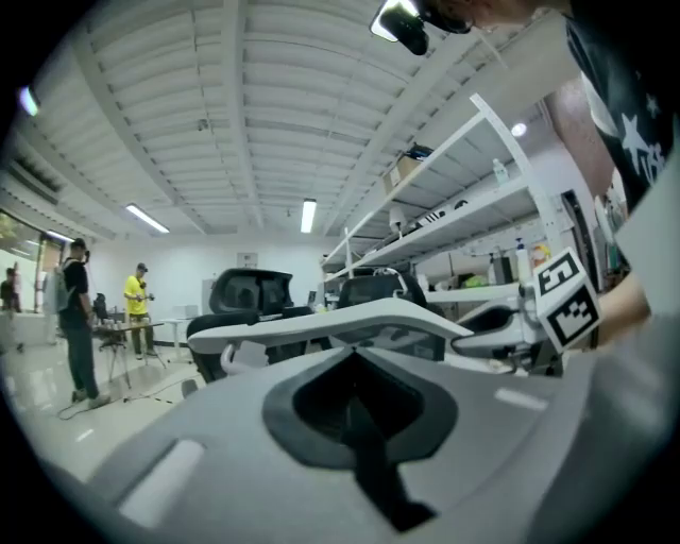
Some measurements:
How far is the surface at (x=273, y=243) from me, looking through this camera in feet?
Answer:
Depth: 10.9 feet.
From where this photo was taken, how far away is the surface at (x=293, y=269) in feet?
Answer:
I'd say 11.1 feet.
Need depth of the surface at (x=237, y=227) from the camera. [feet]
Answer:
Around 10.3 feet.
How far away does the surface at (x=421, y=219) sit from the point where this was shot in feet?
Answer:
Approximately 5.0 feet.
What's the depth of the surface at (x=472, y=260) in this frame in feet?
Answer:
Roughly 6.3 feet.
